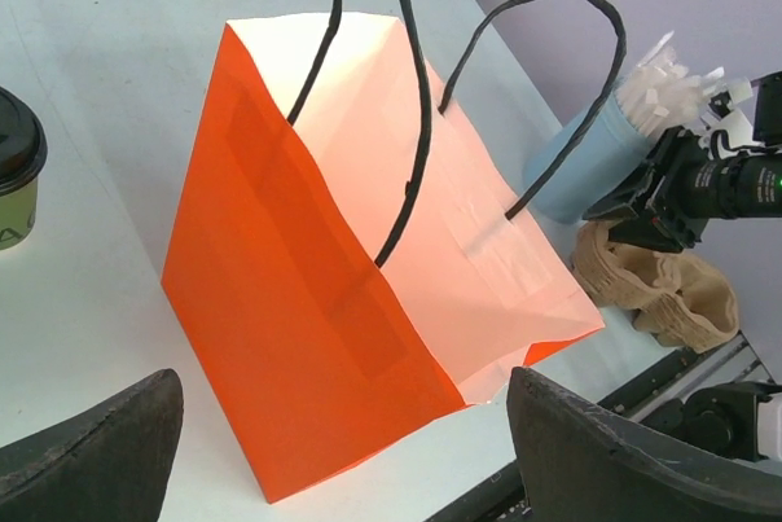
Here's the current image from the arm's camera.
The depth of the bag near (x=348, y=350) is 11 in.
